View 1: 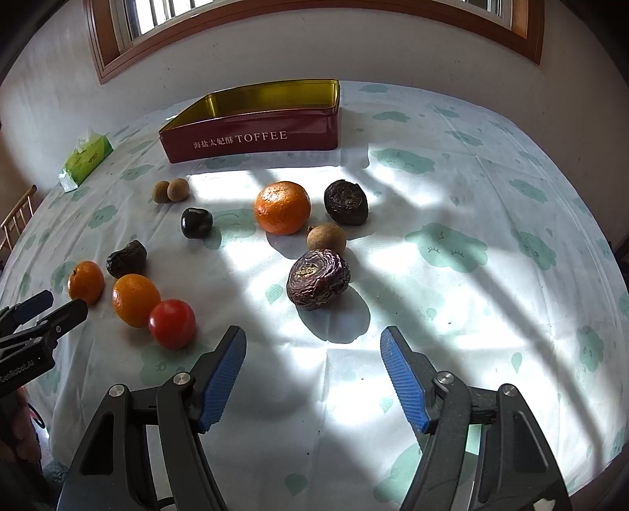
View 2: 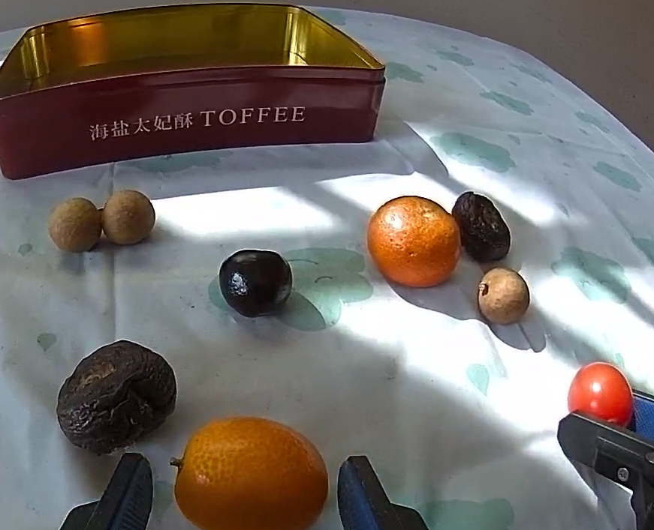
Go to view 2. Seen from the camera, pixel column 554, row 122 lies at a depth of 17.1 inches.
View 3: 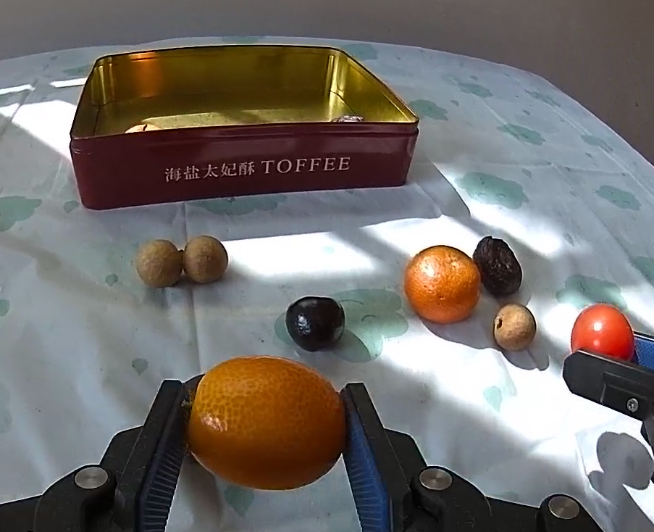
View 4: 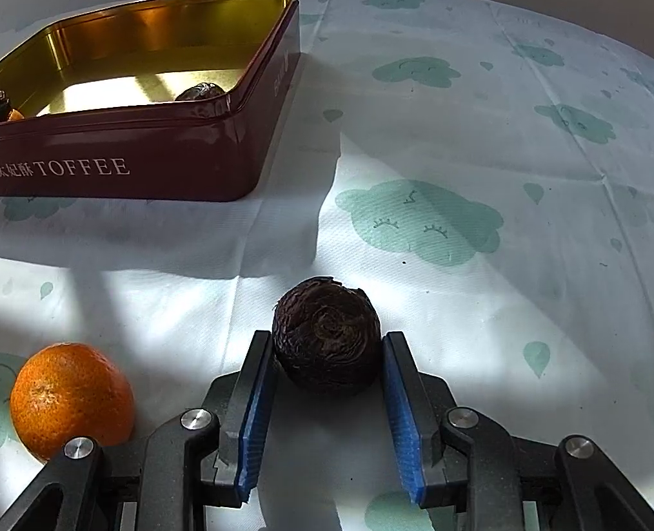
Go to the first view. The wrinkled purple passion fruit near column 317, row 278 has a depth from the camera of 5.0 inches.
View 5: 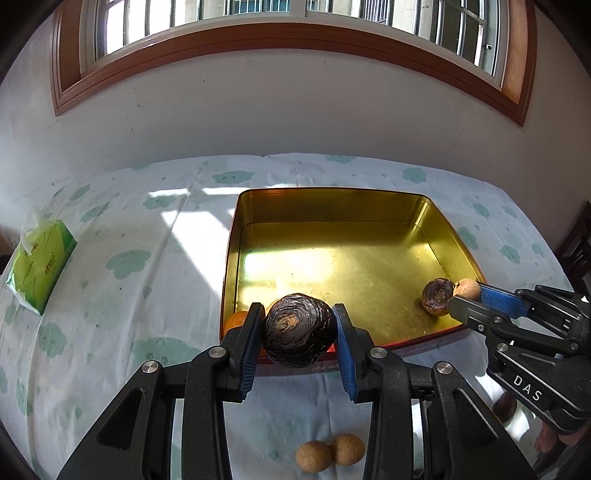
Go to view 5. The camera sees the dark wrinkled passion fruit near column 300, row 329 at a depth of 3.8 inches.
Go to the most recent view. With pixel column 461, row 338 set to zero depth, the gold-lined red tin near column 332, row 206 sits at 3.6 inches.
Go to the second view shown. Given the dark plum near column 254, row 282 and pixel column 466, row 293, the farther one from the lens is pixel column 466, row 293.
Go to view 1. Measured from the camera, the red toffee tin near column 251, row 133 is 9.4 inches away.
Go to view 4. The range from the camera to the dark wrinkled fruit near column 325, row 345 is 4.4 inches.
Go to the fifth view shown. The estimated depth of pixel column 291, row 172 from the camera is 14.3 inches.
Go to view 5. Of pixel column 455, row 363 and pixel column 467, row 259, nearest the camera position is pixel column 455, row 363.
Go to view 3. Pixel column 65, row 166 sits 11.3 inches from the camera.
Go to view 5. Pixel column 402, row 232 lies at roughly 10.9 inches from the camera.
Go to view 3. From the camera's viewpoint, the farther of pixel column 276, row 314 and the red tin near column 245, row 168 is the red tin near column 245, row 168.
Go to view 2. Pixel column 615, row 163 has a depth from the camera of 16.1 inches.
